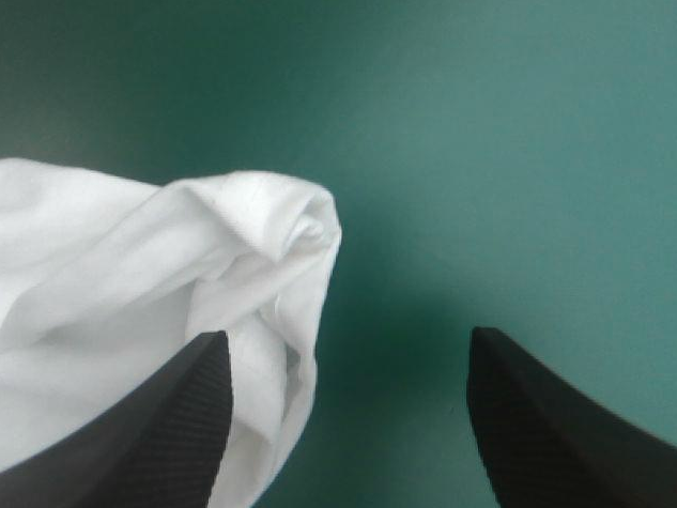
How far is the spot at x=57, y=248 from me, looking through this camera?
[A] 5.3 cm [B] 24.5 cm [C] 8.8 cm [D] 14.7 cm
D
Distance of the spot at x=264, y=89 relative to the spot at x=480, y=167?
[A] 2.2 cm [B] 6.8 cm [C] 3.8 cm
B
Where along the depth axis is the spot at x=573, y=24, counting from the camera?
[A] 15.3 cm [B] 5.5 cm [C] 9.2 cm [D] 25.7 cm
A
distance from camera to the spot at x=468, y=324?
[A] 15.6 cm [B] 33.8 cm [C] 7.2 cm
A
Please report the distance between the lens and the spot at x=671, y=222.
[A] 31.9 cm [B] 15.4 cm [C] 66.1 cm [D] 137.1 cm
B
